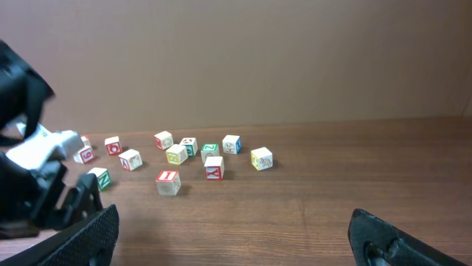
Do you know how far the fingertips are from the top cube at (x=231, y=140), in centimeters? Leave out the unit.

40.7

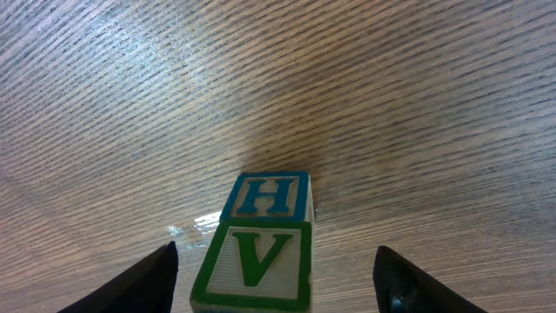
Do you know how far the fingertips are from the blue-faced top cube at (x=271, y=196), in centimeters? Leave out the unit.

2.1

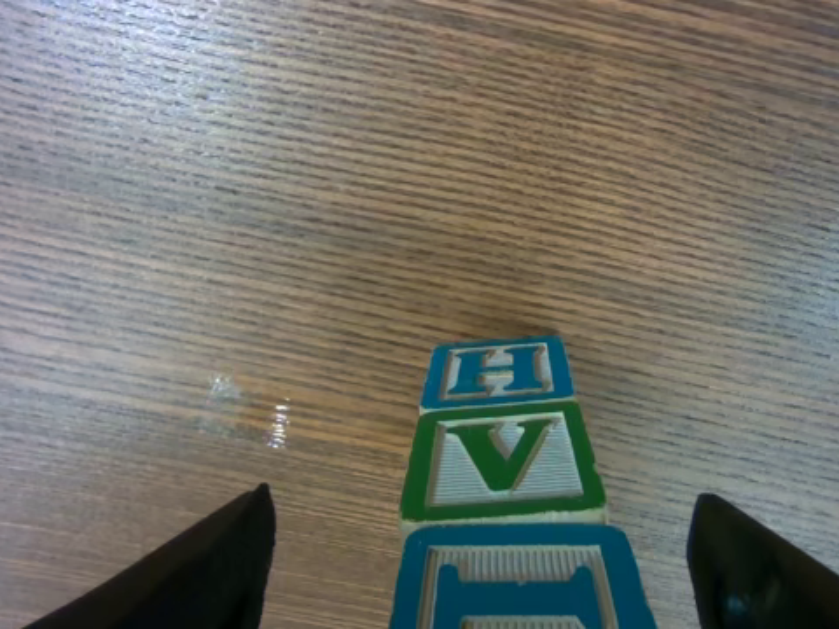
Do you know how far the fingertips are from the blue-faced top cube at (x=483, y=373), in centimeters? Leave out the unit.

3.1

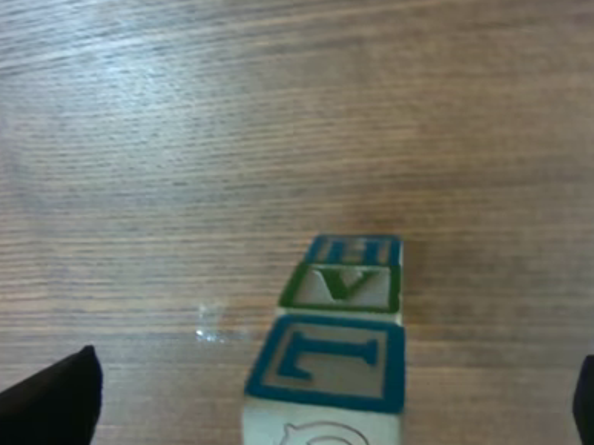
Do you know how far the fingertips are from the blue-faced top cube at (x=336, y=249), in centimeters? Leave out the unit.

6.2

